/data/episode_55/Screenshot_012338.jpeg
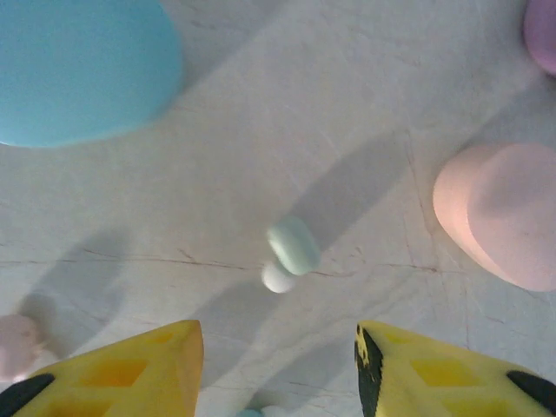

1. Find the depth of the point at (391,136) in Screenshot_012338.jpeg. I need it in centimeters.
About 13cm
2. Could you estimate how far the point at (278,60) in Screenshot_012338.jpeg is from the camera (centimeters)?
About 12cm
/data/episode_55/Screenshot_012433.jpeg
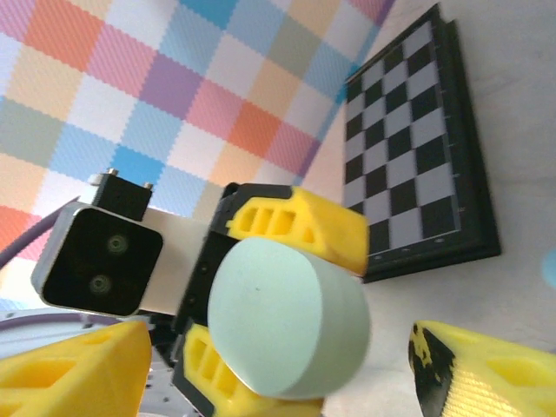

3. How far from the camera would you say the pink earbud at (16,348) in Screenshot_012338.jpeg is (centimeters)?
About 11cm
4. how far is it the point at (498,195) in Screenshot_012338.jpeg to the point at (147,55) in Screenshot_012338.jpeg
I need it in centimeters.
About 11cm
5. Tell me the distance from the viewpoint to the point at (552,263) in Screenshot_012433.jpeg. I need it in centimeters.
About 27cm
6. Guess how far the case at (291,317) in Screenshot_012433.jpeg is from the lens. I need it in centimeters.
About 9cm
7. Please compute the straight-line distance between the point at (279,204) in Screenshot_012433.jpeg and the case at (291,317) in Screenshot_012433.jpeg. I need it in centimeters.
About 5cm
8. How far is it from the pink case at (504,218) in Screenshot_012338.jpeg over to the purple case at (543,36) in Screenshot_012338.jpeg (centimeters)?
About 7cm
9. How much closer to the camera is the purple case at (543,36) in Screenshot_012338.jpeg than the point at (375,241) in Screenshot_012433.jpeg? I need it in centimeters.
29cm
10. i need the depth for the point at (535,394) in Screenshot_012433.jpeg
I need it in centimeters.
About 6cm
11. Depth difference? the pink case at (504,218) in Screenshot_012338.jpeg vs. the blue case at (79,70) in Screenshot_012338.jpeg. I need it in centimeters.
About 3cm
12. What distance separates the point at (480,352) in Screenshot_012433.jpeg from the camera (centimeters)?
About 7cm
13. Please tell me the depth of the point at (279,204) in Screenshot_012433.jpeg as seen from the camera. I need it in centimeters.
About 13cm
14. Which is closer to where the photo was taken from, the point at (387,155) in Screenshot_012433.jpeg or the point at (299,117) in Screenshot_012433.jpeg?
The point at (387,155) in Screenshot_012433.jpeg
